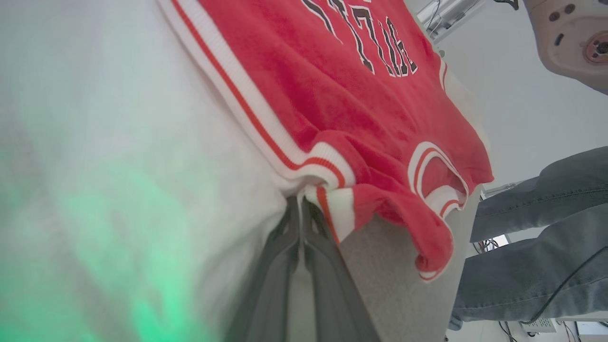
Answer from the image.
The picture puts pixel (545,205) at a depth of 26.8 inches.
